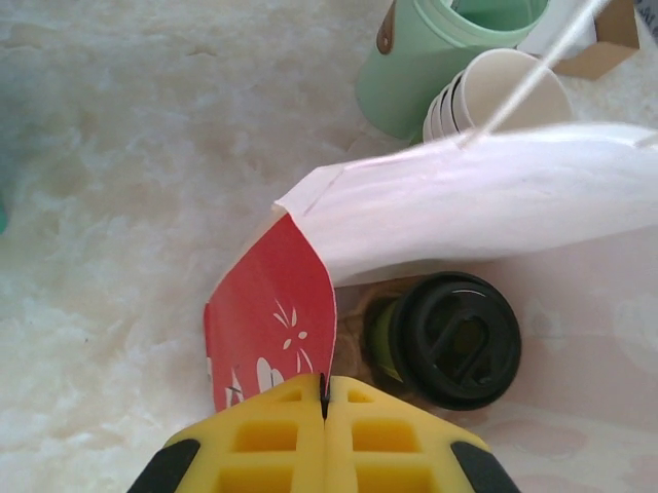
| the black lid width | 8.1 cm |
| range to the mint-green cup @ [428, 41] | 30.8 cm |
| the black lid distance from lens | 25.0 cm |
